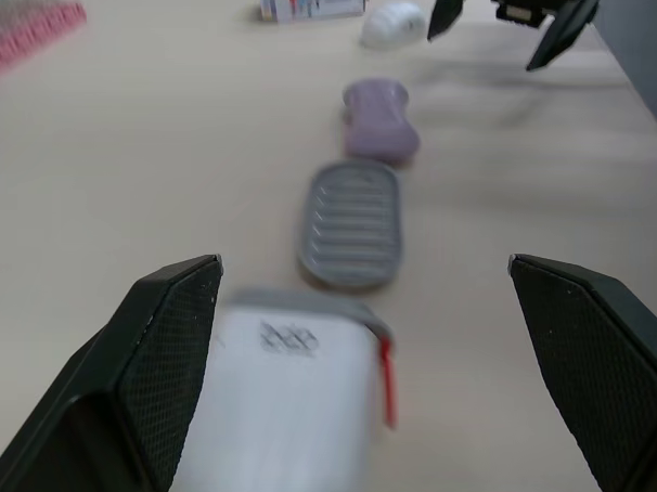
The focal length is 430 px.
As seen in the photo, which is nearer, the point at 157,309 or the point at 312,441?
the point at 157,309

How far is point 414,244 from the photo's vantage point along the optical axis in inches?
8.83

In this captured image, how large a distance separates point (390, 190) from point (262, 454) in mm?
159

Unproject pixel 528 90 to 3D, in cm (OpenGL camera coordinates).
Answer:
(15.3, 11.9, -32.2)

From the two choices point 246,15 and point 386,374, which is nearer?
point 386,374

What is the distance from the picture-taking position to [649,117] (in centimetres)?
29.5

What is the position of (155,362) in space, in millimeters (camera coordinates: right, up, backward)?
(-27, -18, -66)

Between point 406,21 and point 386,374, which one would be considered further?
point 406,21

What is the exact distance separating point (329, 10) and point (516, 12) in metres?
0.203

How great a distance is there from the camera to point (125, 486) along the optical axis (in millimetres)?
62

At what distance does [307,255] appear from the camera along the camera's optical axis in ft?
0.723

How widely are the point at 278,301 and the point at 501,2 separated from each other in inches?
12.70

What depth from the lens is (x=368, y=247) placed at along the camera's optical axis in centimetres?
22.0

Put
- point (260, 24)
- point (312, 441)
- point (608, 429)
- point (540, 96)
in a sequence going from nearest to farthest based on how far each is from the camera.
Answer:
point (608, 429)
point (312, 441)
point (540, 96)
point (260, 24)

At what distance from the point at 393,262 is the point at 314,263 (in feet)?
0.128

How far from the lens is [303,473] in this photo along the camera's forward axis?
127 millimetres

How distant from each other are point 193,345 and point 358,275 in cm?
13.3

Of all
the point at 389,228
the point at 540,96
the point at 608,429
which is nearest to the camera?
the point at 608,429

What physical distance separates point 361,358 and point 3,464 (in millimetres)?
110

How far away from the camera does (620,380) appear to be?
0.064m

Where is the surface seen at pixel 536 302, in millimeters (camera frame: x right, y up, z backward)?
(45, -12, -91)

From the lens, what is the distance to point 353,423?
136 mm

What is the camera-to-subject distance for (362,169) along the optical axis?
257 millimetres
